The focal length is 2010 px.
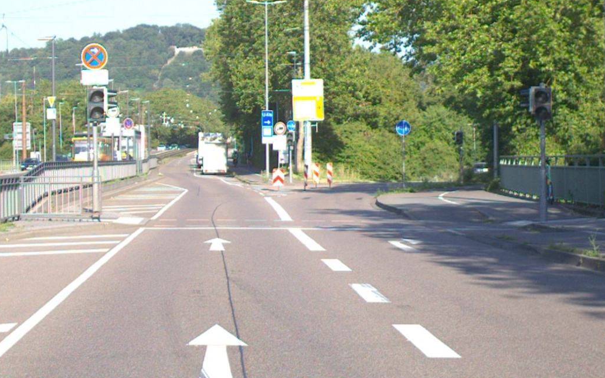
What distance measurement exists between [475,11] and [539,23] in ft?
7.62

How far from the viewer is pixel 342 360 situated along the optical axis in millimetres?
14887

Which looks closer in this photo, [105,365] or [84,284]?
[105,365]

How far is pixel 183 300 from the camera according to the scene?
20.3 meters

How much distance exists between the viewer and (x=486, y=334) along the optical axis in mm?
16984

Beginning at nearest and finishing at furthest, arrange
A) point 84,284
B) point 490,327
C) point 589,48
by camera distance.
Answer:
point 490,327, point 84,284, point 589,48

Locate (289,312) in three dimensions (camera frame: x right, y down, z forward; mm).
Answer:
(-128, 1181, 19353)

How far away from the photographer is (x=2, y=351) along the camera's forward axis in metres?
15.1

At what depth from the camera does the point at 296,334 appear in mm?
16789

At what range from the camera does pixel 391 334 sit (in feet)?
55.4

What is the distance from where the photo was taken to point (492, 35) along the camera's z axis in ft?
233

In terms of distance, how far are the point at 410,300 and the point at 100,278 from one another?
4.83 meters

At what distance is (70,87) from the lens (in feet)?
197

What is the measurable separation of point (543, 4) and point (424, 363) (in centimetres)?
6036

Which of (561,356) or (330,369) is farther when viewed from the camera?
(561,356)

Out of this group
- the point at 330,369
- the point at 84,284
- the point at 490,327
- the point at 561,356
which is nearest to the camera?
the point at 330,369

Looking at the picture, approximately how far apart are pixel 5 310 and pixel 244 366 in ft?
17.0

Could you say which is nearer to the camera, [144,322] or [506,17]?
[144,322]

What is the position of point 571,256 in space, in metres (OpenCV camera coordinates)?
(3.93, 0.98, 29.39)

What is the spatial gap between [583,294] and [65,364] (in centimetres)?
874

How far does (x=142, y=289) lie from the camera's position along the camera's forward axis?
22060mm

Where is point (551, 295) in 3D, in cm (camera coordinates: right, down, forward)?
(268, 114, 2176)

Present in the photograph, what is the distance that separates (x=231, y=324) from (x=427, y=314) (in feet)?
7.24
